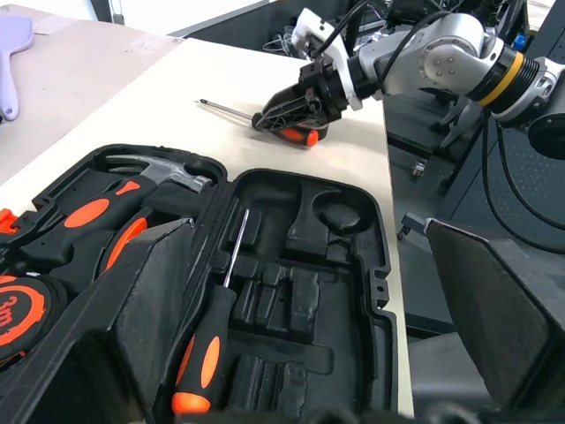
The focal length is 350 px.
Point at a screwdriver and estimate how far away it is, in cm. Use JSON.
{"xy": [200, 373], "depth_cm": 21.2}
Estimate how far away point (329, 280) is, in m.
0.282
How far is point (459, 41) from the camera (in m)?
0.304
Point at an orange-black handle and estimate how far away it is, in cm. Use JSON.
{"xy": [107, 211], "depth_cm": 28.3}
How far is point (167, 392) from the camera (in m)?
0.207
